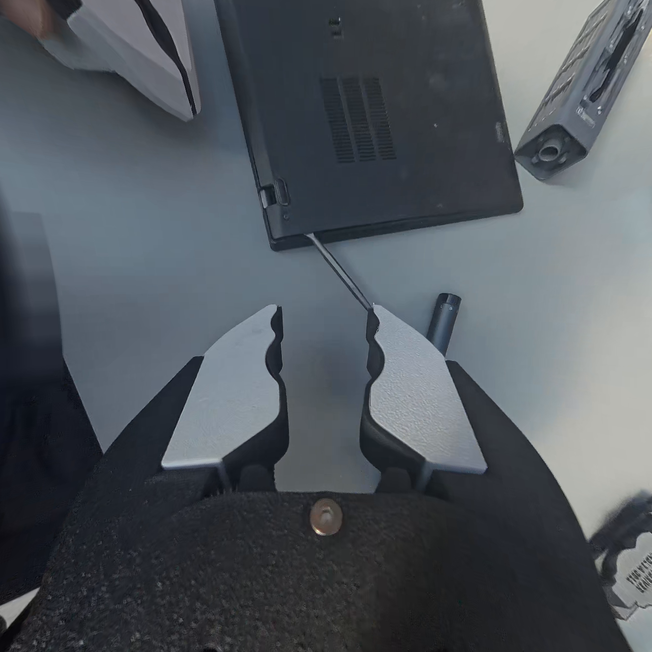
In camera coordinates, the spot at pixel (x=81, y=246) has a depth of 165 millimeters.
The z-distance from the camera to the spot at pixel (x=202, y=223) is 181 millimeters.
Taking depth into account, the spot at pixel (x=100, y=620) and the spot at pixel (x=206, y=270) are 169 millimeters apart.
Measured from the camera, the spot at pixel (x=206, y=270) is 181 millimeters away.
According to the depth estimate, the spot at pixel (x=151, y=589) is 41 millimeters from the camera.
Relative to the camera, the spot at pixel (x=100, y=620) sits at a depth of 38 millimeters.
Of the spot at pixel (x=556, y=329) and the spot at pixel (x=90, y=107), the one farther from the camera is the spot at pixel (x=556, y=329).
